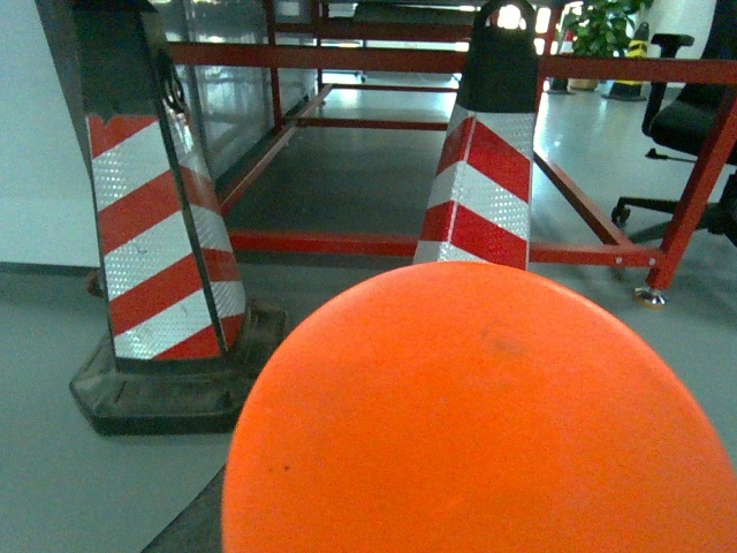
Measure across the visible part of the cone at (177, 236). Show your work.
True size ~ 56.5 cm
Edge pixels: (176, 432), (179, 83)
Apparent size = sqrt((179 - 176)**2 + (432 - 83)**2) = 349 px
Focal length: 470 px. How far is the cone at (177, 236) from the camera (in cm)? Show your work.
Distance = focal length * true size / apparent size = 470 * 56.5 / 349 = 76.1 cm
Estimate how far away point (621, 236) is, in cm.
122.2
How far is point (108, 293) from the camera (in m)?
0.75
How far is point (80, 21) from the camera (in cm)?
59.4
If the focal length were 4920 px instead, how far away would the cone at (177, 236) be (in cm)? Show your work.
Distance = focal length * true size / apparent size = 4920 * 56.5 / 349 = 796.5 cm
